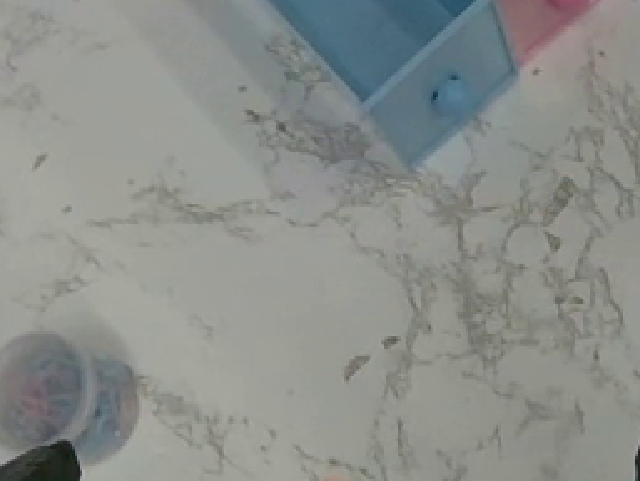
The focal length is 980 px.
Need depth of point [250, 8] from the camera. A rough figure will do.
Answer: 22 inches
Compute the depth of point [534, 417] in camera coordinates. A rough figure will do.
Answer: 17 inches
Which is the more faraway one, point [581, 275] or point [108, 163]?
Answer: Point [108, 163]
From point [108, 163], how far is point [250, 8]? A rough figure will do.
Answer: 5 inches
